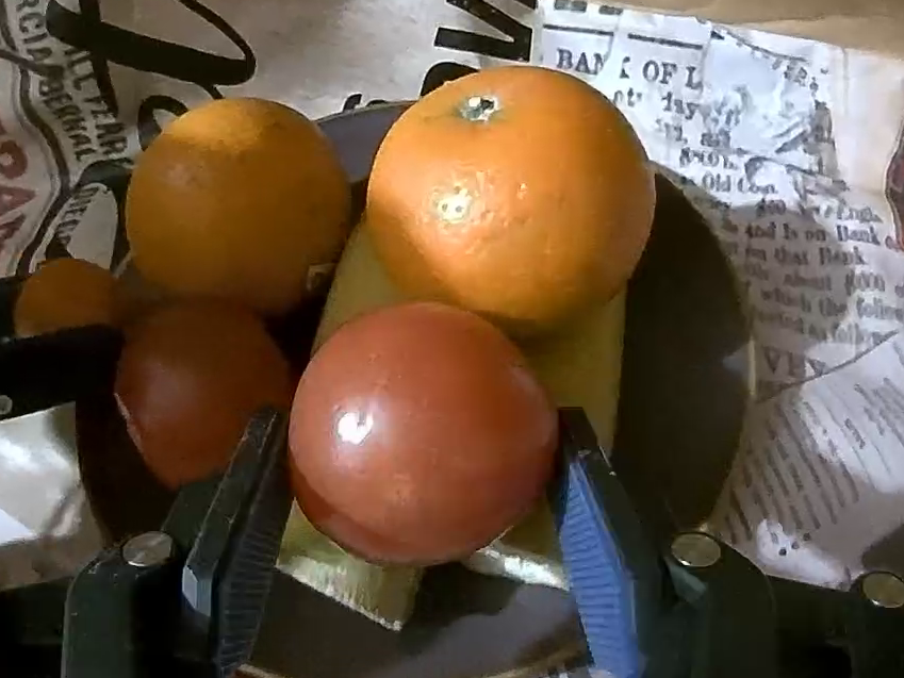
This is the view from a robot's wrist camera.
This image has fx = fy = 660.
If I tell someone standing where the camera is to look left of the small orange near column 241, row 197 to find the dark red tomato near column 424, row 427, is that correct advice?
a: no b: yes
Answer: a
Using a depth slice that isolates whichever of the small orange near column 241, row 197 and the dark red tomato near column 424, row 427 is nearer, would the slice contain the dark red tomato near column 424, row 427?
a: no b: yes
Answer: b
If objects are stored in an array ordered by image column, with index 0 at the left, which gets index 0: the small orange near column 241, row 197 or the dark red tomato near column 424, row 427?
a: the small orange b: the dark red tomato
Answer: a
